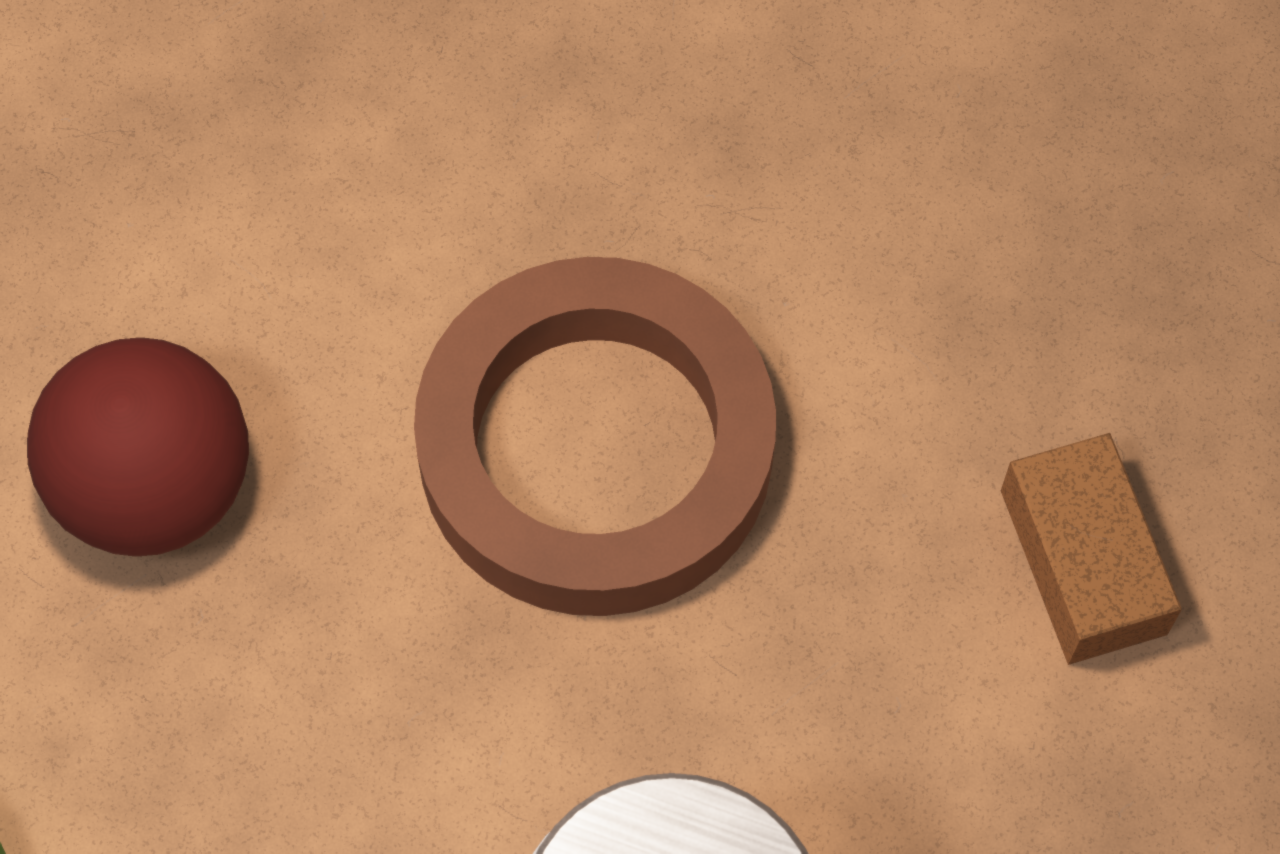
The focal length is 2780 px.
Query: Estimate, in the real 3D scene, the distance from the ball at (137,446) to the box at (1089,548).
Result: 29 cm
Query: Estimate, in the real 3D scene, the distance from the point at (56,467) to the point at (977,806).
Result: 29 cm
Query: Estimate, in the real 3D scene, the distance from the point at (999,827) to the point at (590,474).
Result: 17 cm
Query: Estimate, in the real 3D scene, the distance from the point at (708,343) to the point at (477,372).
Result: 7 cm
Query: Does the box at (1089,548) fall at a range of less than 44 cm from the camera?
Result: No
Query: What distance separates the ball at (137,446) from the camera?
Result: 81 cm
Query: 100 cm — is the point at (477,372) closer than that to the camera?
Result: Yes
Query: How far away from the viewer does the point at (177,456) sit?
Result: 82 cm
